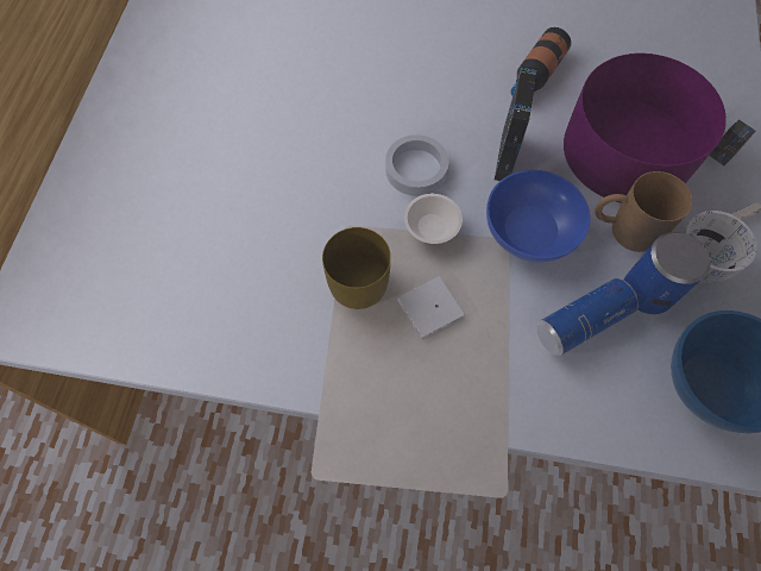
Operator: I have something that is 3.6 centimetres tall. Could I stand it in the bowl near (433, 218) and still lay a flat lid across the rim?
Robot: no
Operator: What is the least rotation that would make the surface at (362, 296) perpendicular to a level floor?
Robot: about 2 deg
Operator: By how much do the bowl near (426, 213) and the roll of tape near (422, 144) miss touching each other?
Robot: about 2.0 centimetres
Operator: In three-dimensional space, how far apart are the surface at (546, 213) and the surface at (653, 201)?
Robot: about 15.3 centimetres
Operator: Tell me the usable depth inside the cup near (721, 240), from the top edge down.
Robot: about 6.7 centimetres
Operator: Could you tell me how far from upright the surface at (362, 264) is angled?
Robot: about 90 deg
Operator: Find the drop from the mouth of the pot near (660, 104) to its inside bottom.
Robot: about 9.6 centimetres
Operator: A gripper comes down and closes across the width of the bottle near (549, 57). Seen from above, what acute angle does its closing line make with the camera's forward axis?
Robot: about 57 deg
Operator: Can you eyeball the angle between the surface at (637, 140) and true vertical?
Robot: about 90 deg
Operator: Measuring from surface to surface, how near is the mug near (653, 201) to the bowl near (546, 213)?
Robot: about 1.0 centimetres
